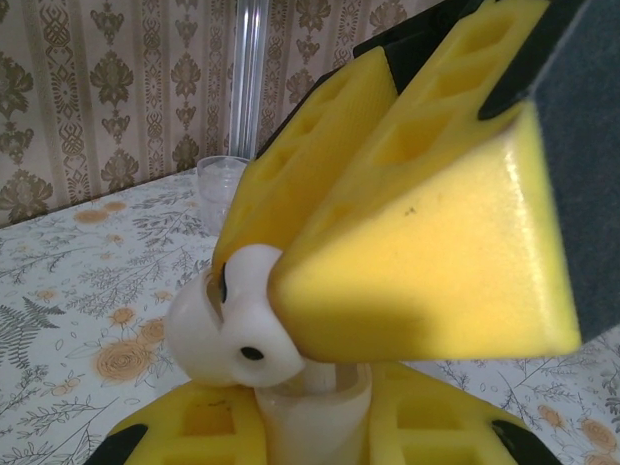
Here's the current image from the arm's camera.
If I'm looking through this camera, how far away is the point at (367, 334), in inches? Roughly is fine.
It's about 2 in away.

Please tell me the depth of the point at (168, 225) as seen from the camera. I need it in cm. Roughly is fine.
The depth is 53 cm.

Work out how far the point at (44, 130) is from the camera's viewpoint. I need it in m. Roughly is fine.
Somewhere near 0.48 m.

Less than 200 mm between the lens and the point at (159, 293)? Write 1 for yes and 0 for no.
0

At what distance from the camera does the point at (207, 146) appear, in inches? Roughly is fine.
The camera is 30 in from the point at (207, 146).

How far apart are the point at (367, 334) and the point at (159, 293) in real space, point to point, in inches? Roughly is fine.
I get 15 in.

